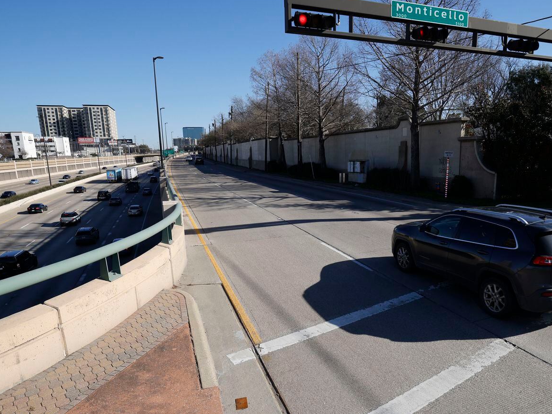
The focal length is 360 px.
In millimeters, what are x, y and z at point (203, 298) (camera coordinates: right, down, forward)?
(-1420, 1767, 6883)

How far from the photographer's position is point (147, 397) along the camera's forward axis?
3.86 metres

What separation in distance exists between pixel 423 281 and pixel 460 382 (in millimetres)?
3328

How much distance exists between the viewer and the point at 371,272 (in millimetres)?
8156

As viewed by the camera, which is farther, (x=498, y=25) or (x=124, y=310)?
(x=498, y=25)

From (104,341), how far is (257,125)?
67.7 m

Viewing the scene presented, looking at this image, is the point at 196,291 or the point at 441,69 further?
the point at 441,69

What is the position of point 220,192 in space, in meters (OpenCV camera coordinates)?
(-4.34, -1.16, 27.68)

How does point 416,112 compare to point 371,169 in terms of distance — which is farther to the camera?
point 371,169

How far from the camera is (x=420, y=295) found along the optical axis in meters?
6.89

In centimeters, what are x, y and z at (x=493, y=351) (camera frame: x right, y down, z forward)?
(297, 197, 503)

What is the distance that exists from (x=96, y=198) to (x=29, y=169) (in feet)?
143

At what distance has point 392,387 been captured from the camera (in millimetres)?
4308

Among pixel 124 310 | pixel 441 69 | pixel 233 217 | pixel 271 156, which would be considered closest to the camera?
pixel 124 310

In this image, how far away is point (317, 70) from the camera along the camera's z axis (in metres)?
34.2

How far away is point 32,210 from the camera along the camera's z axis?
121ft

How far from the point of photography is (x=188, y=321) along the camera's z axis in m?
5.64

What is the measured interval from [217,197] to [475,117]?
15.9 meters

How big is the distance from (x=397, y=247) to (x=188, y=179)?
127 feet

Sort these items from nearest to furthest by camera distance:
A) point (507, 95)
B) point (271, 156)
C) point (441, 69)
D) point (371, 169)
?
1. point (441, 69)
2. point (371, 169)
3. point (507, 95)
4. point (271, 156)

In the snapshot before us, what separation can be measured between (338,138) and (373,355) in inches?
1247

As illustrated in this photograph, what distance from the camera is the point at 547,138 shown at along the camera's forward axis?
56.7 ft

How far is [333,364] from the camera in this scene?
15.7ft
